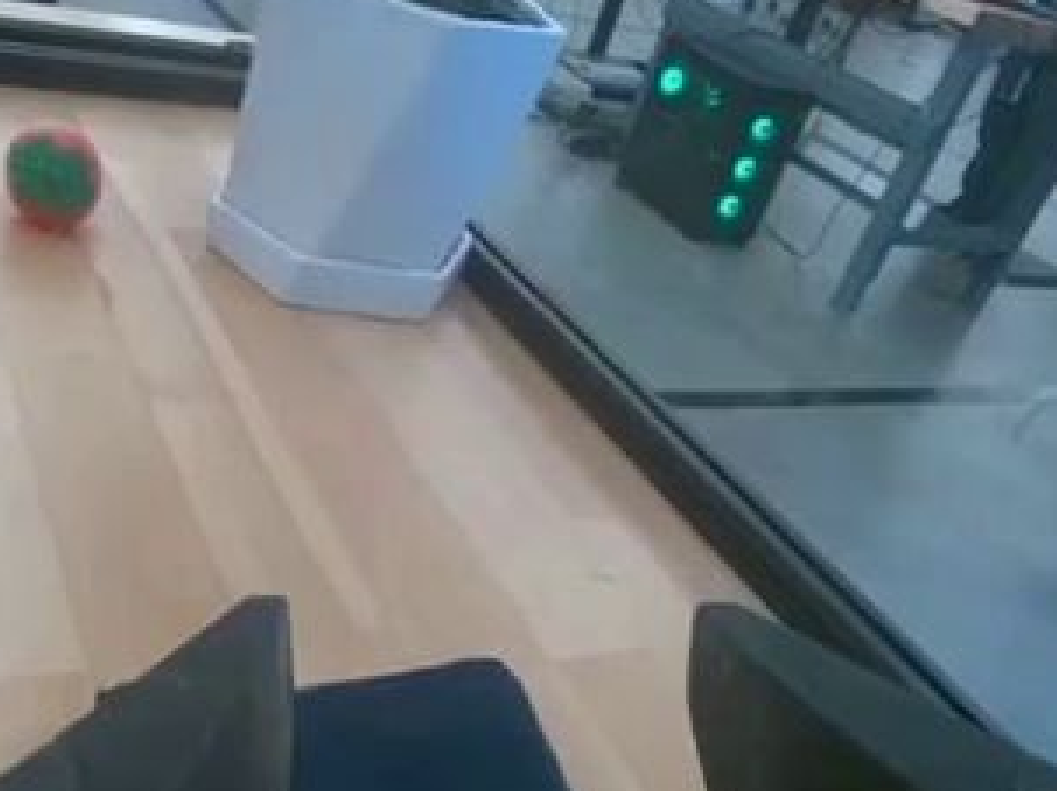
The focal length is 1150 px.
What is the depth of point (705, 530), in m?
0.444
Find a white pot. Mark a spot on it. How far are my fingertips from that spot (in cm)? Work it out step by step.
Where the fingertips would meet: at (480, 684), depth ≈ 10.9 cm
White pot: at (393, 85), depth ≈ 46.6 cm
Ahead = object depth - fingertip depth = 46.6 - 10.9 = 35.7 cm
Right of the fingertips ≈ -0.1 cm
Down from the fingertips ≈ -18.4 cm
Straight-line distance = √(ahead² + right² + down²) = √(35.7² + (-0.1)² + (-18.4)²) = 40.2 cm
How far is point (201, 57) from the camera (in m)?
0.750
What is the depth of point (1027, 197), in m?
3.228
